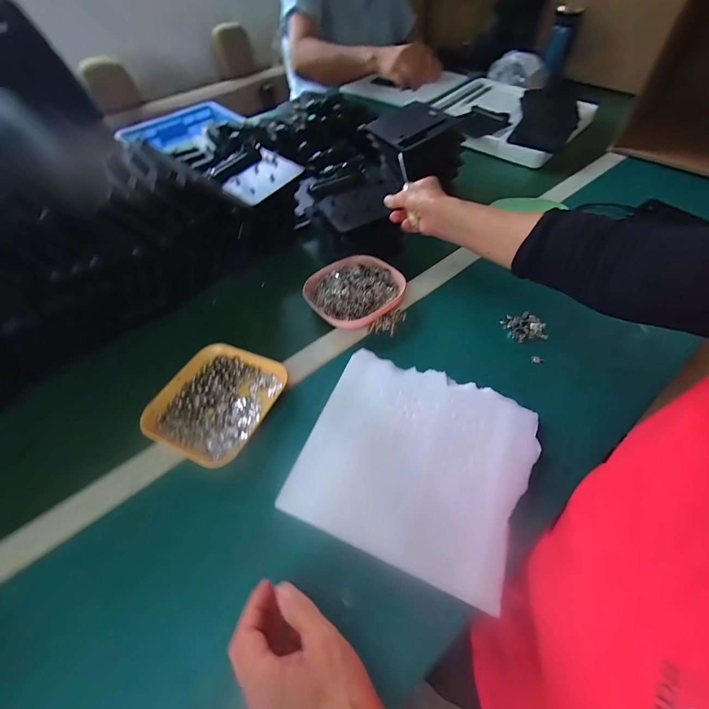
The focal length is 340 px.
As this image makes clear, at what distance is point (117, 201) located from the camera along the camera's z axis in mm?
408

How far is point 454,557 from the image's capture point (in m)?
0.318

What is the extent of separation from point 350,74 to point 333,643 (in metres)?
1.086

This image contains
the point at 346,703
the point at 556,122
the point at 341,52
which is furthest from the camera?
the point at 556,122

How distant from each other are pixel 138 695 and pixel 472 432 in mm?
391

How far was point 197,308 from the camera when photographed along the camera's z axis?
54.2cm

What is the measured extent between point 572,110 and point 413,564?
3.637 ft

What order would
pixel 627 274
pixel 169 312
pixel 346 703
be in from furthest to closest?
1. pixel 169 312
2. pixel 627 274
3. pixel 346 703

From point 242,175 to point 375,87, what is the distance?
630 millimetres

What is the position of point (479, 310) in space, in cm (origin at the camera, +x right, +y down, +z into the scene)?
(18.5, -6.6, 50.6)

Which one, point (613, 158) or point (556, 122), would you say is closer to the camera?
point (613, 158)

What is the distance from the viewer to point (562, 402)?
43.5 cm

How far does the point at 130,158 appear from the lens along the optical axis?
1.452 ft

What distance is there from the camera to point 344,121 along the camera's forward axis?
76.4 centimetres

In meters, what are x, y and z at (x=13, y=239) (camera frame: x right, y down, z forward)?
(-0.374, -0.126, 0.376)

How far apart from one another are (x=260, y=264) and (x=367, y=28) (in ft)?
2.957

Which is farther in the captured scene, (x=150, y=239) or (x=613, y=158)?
(x=613, y=158)

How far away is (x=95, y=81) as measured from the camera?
1.307m

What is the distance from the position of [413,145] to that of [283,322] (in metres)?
0.353

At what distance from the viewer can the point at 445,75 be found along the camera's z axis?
1.005 metres

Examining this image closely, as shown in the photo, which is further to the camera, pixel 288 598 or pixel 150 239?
pixel 150 239

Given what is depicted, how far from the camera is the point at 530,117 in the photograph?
861 millimetres

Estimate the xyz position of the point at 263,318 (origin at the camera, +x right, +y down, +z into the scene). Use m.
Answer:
(-0.155, -0.062, 0.587)
